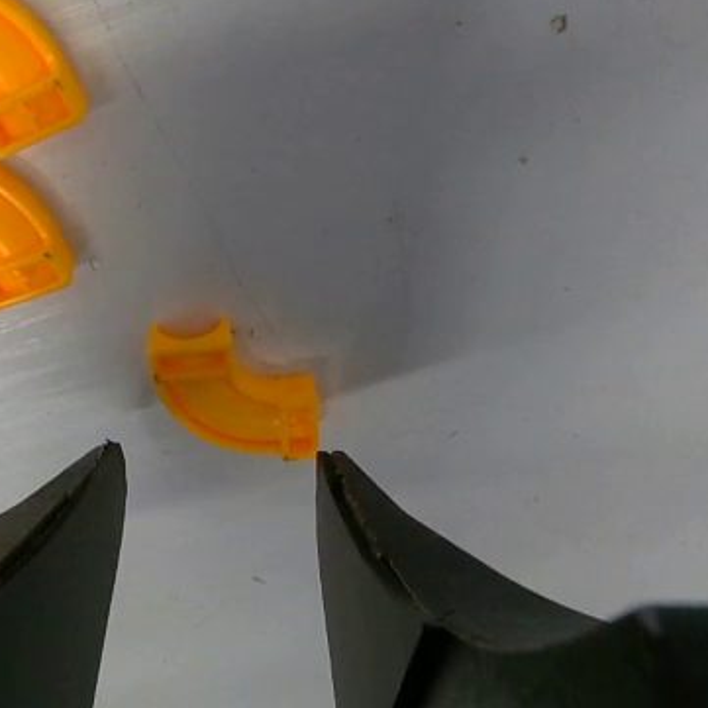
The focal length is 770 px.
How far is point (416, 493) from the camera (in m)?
0.183
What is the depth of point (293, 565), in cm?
19.5
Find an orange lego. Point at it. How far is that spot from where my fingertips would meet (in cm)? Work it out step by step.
Where the fingertips would meet: at (217, 461), depth ≈ 14.9 cm
Orange lego: at (238, 395), depth ≈ 15.5 cm
Forward = object depth - fingertip depth = 15.5 - 14.9 = 0.6 cm
Right of the fingertips ≈ 0.4 cm
Down from the fingertips ≈ -1.3 cm
Total distance = sqrt(forward^2 + right^2 + down^2) = sqrt(0.6^2 + 0.4^2 + (-1.3)^2) = 1.5 cm
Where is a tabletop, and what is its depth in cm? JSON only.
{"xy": [605, 191], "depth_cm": 13.9}
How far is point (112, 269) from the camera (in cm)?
14.1
